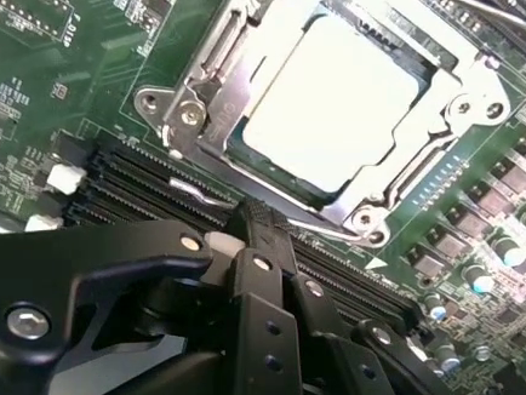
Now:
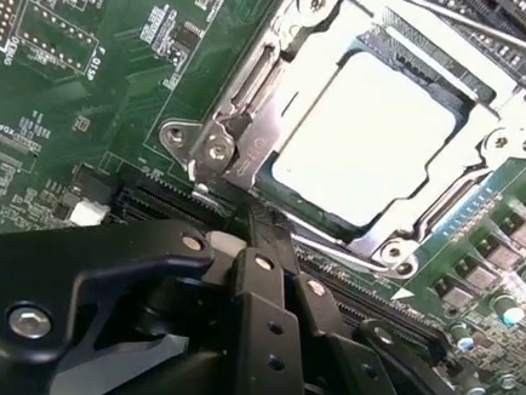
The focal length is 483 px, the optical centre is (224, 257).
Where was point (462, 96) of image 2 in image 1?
[425, 62]
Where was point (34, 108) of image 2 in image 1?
[13, 74]
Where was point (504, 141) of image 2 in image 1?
[467, 106]
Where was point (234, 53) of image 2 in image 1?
[205, 20]
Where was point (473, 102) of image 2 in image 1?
[435, 68]
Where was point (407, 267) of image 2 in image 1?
[379, 236]
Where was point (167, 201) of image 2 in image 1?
[143, 168]
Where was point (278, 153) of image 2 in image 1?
[248, 118]
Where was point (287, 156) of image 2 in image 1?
[256, 120]
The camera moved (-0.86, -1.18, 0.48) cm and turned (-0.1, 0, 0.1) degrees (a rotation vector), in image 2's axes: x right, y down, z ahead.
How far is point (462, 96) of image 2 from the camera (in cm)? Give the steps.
Match in image 1: (425, 62)
Lens distortion: small
With the camera's turn undone = (425, 62) rotated by (0.1, 0, -0.1) degrees = (425, 61)
Parallax in x = 425 - 462 = -37 px
Pixels from centre = 425 - 224 = 201 px
Depth = (focal length * move right - pixels from centre * move ahead) / parallax = (483 * (-0.86) - 201 * 0.48) / (-37) = (-415.38 - 96.48) / (-37) = -511.86 / (-37) = 13.8 cm
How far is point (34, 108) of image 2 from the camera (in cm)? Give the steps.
Match in image 1: (13, 74)
Lens distortion: small
With the camera's turn undone = (13, 74) rotated by (0.1, 0, -0.1) degrees = (13, 73)
Parallax in y = 73 - 108 = -35 px
Pixels from centre = 73 - 257 = -184 px
Depth = (focal length * move down - pixels from centre * move ahead) / parallax = (483 * (-1.18) - (-184) * 0.48) / (-35) = (-569.94 - (-88.32)) / (-35) = -481.62 / (-35) = 13.8 cm
